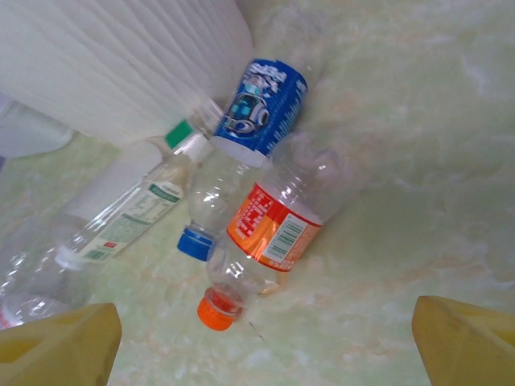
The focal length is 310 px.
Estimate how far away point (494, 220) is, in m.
0.197
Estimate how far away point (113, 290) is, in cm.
32.6
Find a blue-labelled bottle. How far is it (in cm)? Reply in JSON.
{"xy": [261, 112], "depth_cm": 25.0}
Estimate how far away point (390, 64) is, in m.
0.271
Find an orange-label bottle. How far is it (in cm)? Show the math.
Pixel: (267, 229)
Edge pixels: (238, 210), (302, 251)
Apparent span = √((302 - 238)² + (251 - 210)²) = 76 px
Physical span ≈ 5.3 cm
Distance = focal length × physical span / apparent span = 310 × 5.3 / 76 = 21.6 cm
